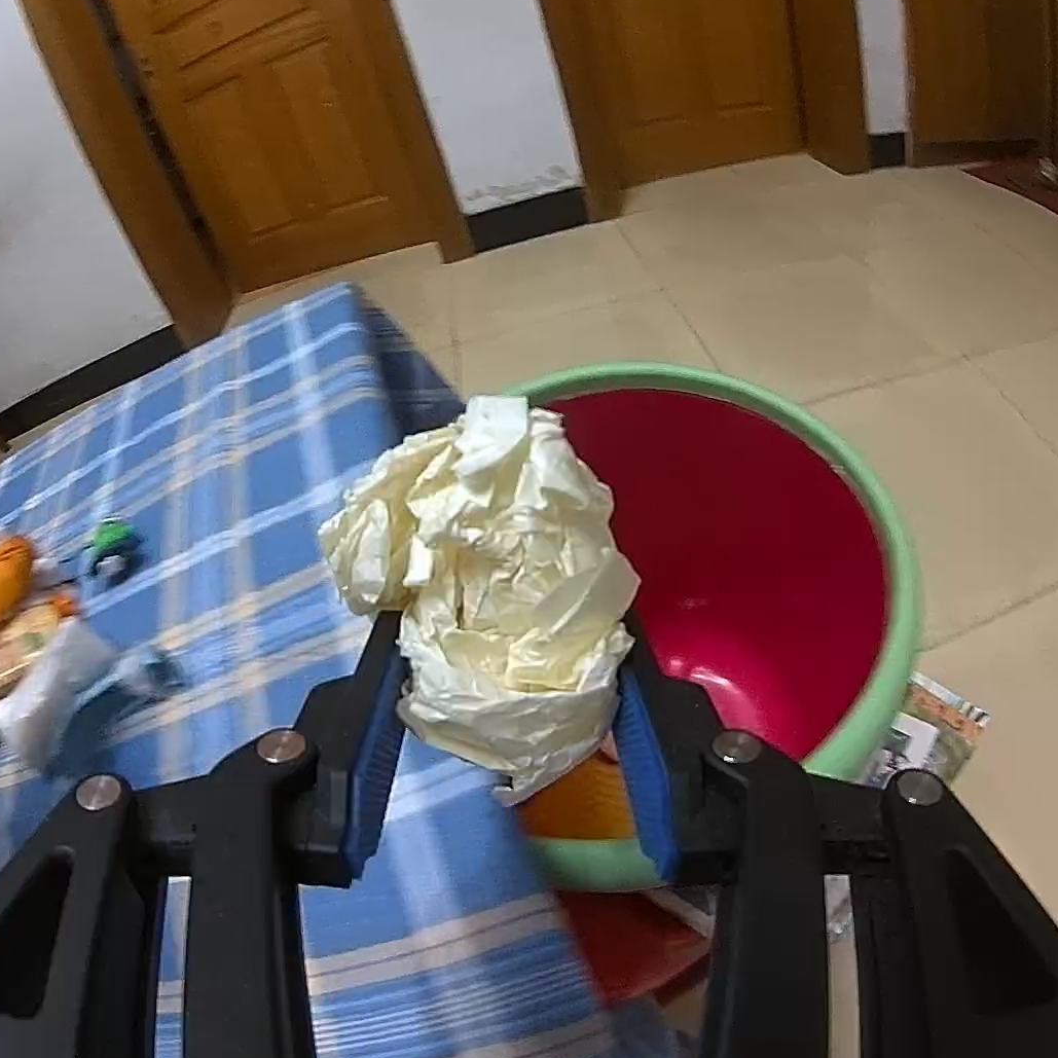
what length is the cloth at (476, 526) 63 mm
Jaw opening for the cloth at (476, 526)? 40 mm
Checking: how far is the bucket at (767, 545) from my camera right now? 331 mm
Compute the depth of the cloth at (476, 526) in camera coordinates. 104 mm
